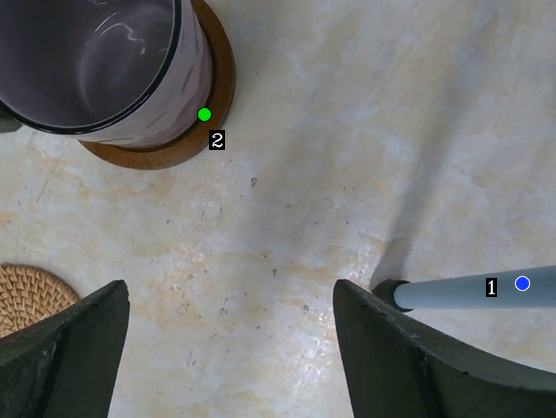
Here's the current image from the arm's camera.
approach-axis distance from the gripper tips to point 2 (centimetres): 12.3
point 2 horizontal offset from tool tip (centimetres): 1.7 left
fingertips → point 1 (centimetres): 9.8
